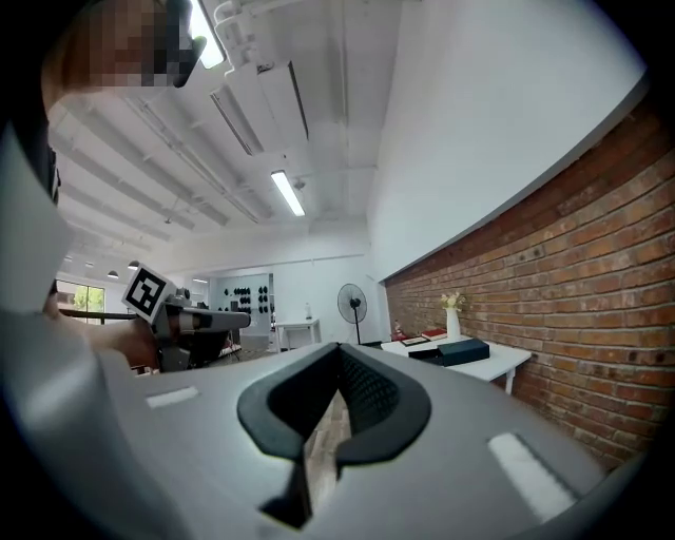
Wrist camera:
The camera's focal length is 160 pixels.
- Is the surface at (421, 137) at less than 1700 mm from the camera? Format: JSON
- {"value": true}
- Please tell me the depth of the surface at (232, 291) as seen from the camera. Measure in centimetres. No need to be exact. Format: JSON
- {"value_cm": 407}
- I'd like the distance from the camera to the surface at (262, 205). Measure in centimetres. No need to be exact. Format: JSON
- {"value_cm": 361}
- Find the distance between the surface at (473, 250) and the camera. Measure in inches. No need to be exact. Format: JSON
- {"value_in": 33}
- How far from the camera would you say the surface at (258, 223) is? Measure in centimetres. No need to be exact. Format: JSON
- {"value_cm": 414}
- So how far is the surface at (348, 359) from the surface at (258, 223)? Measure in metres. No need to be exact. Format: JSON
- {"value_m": 4.84}
